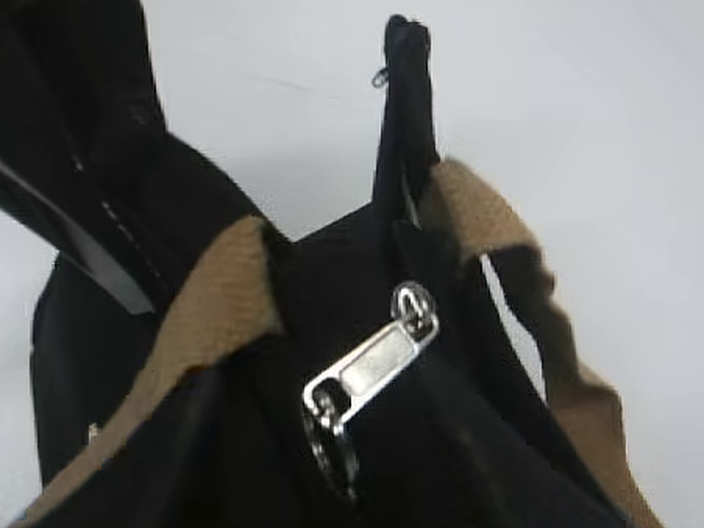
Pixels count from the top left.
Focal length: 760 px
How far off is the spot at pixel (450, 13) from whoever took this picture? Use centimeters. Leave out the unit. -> 44
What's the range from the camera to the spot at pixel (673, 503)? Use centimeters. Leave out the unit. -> 32
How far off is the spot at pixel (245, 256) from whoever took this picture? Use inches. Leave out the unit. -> 5
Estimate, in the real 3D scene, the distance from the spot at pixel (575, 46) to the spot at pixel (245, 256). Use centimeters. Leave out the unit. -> 35
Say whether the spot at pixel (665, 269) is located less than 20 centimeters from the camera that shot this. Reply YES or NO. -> NO
